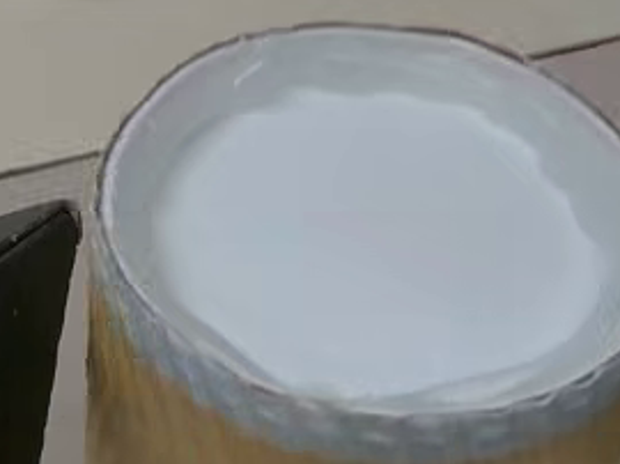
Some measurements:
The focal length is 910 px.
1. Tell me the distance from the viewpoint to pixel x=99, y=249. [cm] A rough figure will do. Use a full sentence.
In this image, the depth of pixel x=99, y=249 is roughly 8 cm.
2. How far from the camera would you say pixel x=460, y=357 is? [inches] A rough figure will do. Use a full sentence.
Pixel x=460, y=357 appears at a camera distance of 3 in.
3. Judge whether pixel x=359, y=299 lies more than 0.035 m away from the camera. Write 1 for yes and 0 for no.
1
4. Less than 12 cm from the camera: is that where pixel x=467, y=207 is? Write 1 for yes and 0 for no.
1
